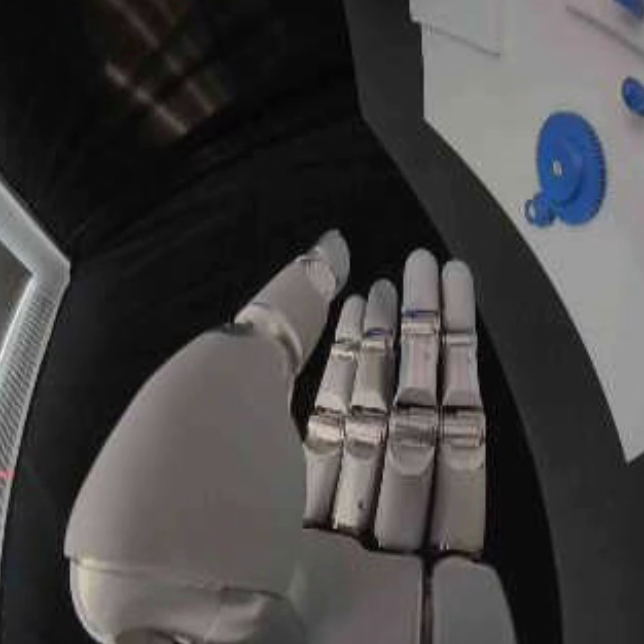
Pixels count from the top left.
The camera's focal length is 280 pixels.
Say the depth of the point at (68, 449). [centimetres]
87.1 centimetres
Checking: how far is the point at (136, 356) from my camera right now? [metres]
0.999 metres
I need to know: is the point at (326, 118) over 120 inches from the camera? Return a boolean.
False
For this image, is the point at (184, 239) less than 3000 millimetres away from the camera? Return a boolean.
True
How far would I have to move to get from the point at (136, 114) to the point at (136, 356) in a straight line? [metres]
0.915 metres
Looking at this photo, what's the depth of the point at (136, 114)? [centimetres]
98.6 centimetres
